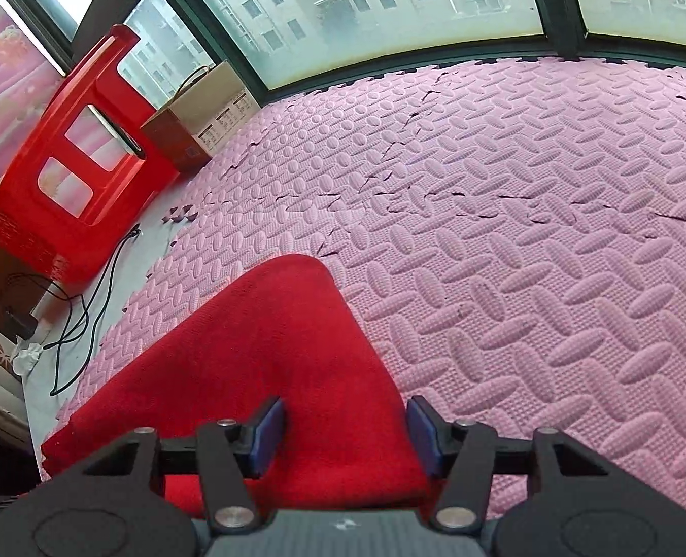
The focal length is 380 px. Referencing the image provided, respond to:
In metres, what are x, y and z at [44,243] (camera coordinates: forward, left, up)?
(0.535, 0.548, 0.081)

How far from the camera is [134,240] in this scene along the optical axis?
24.25 inches

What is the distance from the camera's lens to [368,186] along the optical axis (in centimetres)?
33.1

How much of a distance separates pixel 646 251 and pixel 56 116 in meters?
0.853

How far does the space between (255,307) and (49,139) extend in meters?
0.665

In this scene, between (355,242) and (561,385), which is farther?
(355,242)

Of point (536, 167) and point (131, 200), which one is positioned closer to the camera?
point (536, 167)

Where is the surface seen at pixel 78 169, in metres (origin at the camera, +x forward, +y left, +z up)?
(0.829, 0.727, 0.324)

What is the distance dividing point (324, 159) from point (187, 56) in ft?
1.976

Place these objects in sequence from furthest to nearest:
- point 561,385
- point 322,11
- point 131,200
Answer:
point 131,200
point 322,11
point 561,385

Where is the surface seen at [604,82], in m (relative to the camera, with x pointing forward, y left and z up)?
(0.280, -0.265, 0.211)

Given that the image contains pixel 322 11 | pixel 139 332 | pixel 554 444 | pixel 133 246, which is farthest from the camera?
pixel 133 246

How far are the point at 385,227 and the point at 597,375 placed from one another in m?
0.184

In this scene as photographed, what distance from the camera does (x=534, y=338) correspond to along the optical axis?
6.82 inches

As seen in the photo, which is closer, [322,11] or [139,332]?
[139,332]

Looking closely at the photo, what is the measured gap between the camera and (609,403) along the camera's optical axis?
0.132m

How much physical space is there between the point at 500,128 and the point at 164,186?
27.09 inches

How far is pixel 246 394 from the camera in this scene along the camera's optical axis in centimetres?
16.5

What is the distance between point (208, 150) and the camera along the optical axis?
0.641m

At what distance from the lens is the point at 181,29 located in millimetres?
642

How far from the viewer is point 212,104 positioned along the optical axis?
0.632 meters

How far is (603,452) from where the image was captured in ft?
0.396

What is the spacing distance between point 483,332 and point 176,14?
85.1 centimetres
